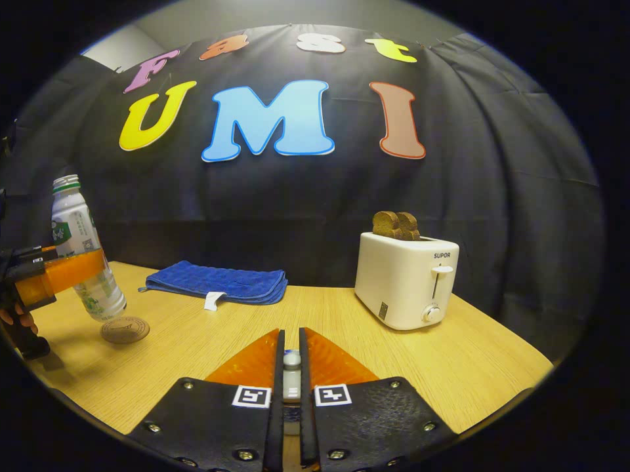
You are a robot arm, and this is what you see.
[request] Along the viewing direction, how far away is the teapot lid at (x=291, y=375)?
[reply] 3.5 in
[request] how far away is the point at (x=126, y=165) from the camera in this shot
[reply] 17.5 in
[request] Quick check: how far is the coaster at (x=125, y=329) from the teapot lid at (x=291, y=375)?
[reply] 12.7 in
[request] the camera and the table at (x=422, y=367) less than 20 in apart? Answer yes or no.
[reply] yes
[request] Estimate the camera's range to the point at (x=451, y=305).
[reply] 14.5 in
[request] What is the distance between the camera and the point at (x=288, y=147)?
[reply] 19.0 in
